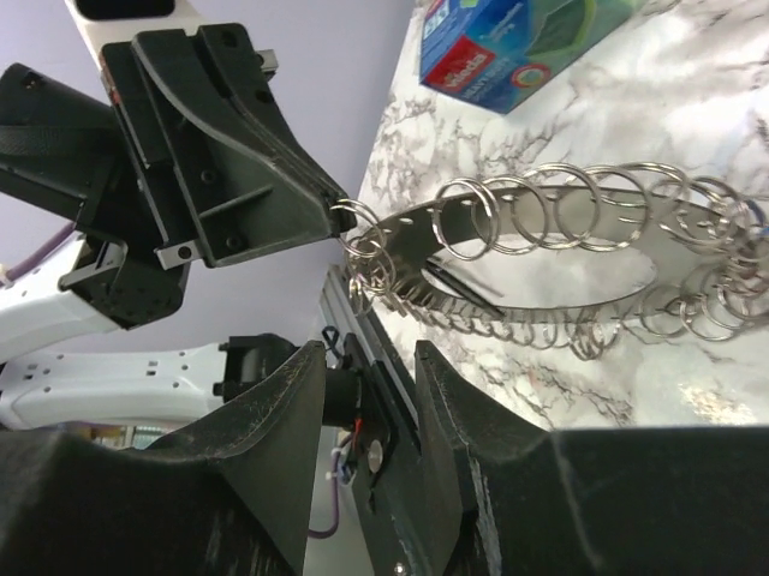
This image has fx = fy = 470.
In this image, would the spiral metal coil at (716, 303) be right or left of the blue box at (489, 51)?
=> right
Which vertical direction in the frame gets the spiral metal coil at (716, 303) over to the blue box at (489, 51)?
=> up
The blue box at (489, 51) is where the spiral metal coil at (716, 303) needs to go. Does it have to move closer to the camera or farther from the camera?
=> farther
